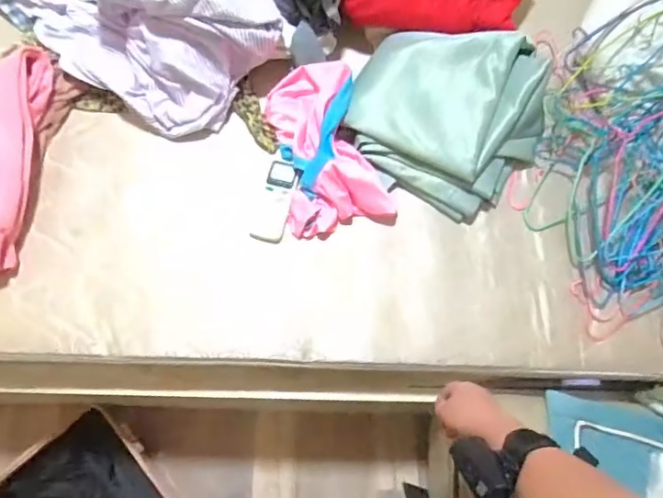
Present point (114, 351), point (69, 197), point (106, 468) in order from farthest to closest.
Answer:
point (106, 468) → point (69, 197) → point (114, 351)

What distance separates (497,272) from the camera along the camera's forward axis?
3.035ft

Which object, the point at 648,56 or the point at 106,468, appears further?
the point at 106,468

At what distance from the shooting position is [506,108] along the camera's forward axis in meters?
0.928

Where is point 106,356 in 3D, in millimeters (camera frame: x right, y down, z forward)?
(-372, 179, 862)

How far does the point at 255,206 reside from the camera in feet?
3.097

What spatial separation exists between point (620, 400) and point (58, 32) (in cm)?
125.2

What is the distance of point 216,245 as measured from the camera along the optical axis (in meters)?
0.929

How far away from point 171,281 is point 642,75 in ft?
3.129

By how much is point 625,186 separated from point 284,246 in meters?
0.632

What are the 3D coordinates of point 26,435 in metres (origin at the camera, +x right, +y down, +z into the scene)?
(-0.672, 0.411, 1.144)

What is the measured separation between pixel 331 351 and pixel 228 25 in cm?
57.9

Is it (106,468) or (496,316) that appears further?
(106,468)

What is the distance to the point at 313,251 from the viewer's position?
91.9 cm

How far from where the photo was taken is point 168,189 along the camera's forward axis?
973mm

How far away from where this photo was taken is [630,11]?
3.185 ft

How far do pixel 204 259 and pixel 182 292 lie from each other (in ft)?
0.228

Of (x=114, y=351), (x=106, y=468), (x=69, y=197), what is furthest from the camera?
(x=106, y=468)

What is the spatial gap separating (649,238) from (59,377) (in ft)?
3.466

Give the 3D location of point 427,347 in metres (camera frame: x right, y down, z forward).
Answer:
(0.161, 0.165, 0.872)

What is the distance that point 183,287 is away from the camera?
2.950ft

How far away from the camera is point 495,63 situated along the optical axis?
37.20 inches

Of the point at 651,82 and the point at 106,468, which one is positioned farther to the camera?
the point at 106,468
